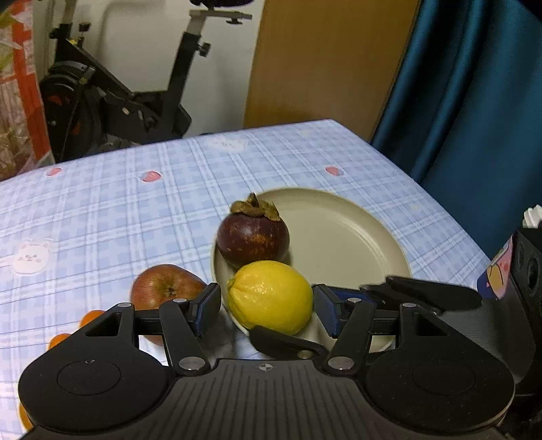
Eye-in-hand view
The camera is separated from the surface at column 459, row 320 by eleven centimetres.
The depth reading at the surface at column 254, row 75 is forty-seven centimetres.
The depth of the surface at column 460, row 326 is eleven centimetres.
